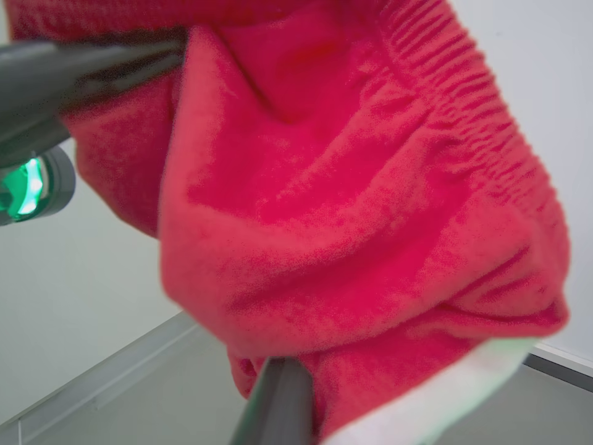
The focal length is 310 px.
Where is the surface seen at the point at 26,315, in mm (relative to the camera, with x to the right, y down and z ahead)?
(-491, 170, 570)

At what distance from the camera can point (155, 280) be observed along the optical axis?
74.4 cm

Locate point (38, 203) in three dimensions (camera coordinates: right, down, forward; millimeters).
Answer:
(-117, -9, 146)

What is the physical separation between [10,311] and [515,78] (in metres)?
0.906

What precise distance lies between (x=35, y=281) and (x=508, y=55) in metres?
0.872

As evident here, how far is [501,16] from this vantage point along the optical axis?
1.291 feet

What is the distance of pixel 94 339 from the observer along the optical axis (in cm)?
67.2

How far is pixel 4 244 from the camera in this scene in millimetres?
546

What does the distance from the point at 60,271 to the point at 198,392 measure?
0.357m

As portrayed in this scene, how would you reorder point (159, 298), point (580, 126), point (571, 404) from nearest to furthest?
point (580, 126), point (571, 404), point (159, 298)

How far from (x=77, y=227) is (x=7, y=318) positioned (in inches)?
7.67

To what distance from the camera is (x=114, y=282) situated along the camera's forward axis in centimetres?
69.4

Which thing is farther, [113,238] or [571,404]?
[113,238]

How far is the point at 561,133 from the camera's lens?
0.386 m

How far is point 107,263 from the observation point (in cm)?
68.0

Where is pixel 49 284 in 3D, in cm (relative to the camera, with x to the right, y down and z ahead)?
(-46.8, 11.9, 59.9)

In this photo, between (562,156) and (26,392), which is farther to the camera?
(26,392)

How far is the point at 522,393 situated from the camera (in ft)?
1.612

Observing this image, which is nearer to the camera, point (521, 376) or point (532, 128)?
point (532, 128)

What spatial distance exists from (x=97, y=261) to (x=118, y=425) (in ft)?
1.088

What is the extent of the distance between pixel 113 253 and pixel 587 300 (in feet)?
3.036

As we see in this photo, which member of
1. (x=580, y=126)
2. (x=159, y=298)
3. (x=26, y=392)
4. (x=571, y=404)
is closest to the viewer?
(x=580, y=126)

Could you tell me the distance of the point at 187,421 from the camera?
54.1 centimetres
